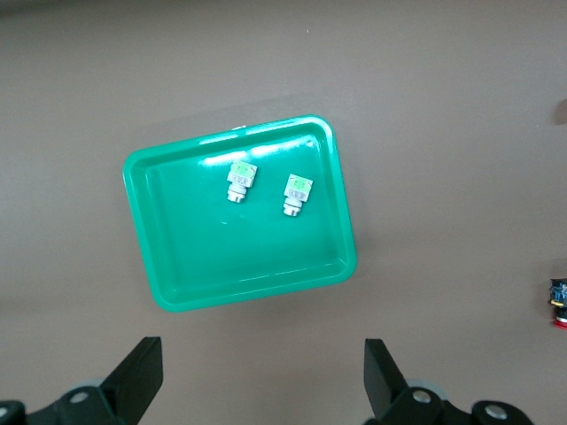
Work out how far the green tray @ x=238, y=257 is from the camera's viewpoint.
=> 571 millimetres
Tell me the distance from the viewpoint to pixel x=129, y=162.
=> 524 millimetres
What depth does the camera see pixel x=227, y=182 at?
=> 557 millimetres
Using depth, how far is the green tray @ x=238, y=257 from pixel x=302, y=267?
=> 107 millimetres
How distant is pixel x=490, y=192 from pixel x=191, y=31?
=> 539 millimetres
